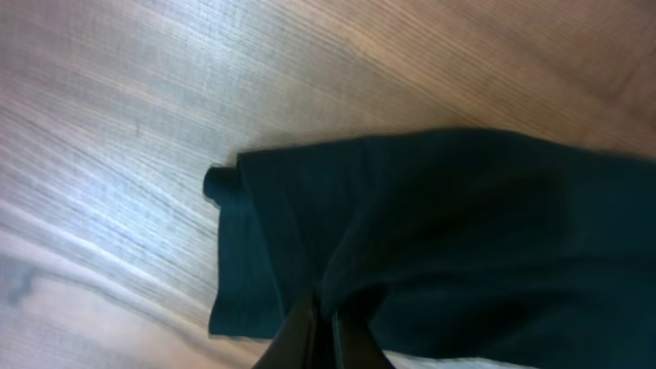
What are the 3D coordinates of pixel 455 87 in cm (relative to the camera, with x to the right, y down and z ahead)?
(7.9, -6.1, 20.8)

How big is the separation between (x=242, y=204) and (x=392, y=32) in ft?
0.472

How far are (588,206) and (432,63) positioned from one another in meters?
0.141

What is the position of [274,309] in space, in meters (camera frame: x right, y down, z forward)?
(-0.039, 0.089, 0.238)

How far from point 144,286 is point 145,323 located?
32 millimetres

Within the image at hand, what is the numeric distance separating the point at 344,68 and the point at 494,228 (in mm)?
143

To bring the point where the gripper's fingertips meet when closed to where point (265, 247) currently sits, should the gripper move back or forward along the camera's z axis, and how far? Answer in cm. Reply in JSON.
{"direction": "forward", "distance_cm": 13.1}

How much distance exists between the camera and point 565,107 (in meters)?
0.211

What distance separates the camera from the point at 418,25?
19.9 centimetres

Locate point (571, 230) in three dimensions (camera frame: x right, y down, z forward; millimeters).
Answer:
(162, 30, 220)

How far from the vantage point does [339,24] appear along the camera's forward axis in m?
0.199

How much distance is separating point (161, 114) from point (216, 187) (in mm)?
58

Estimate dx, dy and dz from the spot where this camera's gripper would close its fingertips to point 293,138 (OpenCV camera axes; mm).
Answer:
(-22, -64, 120)

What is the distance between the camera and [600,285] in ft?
0.756

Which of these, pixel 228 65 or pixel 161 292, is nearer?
pixel 228 65

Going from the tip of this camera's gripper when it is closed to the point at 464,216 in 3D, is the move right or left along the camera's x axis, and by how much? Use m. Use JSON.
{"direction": "right", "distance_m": 0.091}

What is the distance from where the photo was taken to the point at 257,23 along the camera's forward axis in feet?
0.652

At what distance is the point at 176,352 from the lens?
25.7 centimetres

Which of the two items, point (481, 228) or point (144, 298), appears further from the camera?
point (144, 298)

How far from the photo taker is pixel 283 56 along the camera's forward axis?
203 millimetres

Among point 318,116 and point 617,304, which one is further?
point 617,304

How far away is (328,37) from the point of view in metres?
0.201

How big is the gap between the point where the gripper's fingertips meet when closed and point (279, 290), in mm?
145

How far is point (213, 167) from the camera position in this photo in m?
0.219

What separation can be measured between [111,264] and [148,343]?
0.230ft
